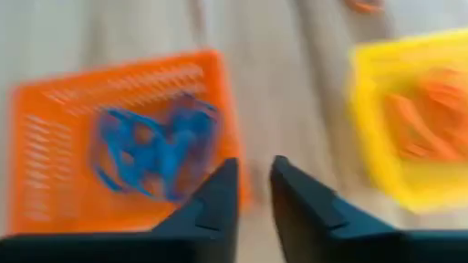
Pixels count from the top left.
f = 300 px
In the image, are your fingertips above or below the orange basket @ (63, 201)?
The fingertips appear above the orange basket @ (63, 201) in the image.

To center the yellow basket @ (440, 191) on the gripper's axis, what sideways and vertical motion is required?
Shift 121 mm right and 51 mm down.

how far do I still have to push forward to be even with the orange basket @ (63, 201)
About 93 mm.

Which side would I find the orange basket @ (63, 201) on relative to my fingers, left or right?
Hmm, left.

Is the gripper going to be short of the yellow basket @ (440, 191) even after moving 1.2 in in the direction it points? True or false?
True.

